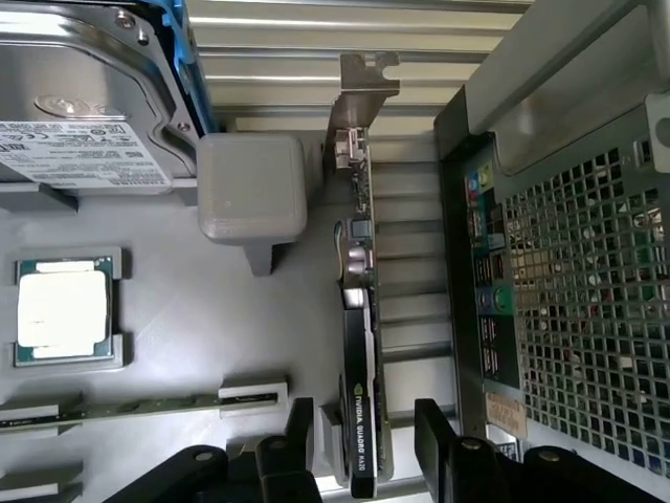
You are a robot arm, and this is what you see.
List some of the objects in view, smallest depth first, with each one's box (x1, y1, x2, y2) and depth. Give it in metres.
gray plastic block: [197, 133, 307, 276], 0.106 m
silver hard drive: [0, 1, 206, 194], 0.131 m
gray plastic block: [320, 404, 349, 487], 0.202 m
gray plastic block: [0, 393, 82, 441], 0.204 m
computer processor chip: [15, 257, 113, 366], 0.211 m
gray plastic block: [173, 178, 198, 206], 0.211 m
gray plastic block: [218, 376, 289, 418], 0.215 m
gray plastic block: [0, 182, 77, 213], 0.216 m
gray plastic block: [4, 246, 129, 285], 0.221 m

